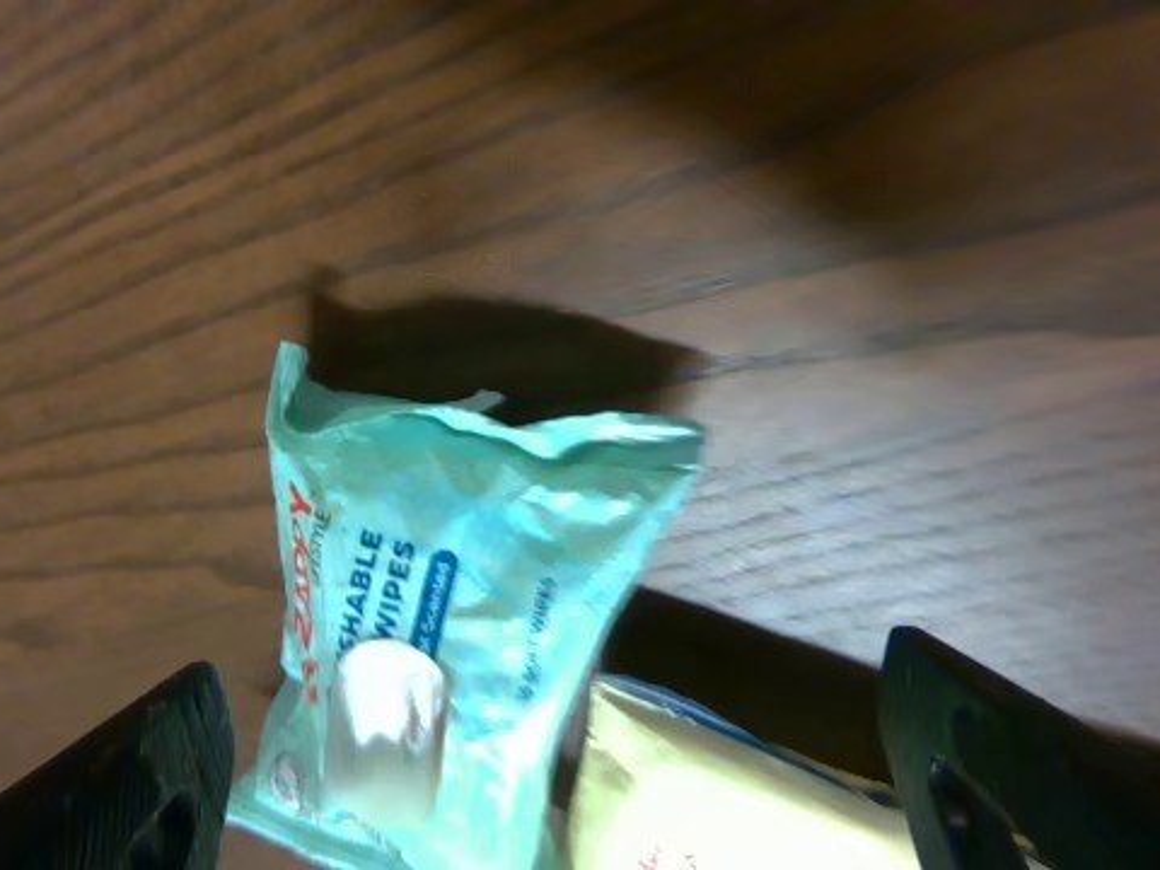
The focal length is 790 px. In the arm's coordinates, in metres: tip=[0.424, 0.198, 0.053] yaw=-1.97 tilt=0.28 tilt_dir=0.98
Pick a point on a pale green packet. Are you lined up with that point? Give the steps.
Pale green packet: pixel (470, 528)
Where the gripper would land: (588, 586)
Error right in the image ≈ -0.020 m
Error up in the image ≈ 0.007 m
Image right, in the arm's axes = (cos(yaw), sin(yaw)) = (cos(-1.97), sin(-1.97)) = (-0.389, -0.921)
Image up, in the arm's axes = (-sin(yaw), cos(yaw)) = (0.921, -0.389)
Move = error right * image right + error up * image up = -0.020 * (-0.389, -0.921) + 0.007 * (0.921, -0.389) = (0.014, 0.016) m
Goal = tip + move = (0.424, 0.198) + (0.014, 0.016) = (0.438, 0.214) m
Length of the move = sqrt(0.014^2 + 0.016^2) = 0.021 m
Lined up (within 0.02 m)? 0.021 >= 0.02, so no
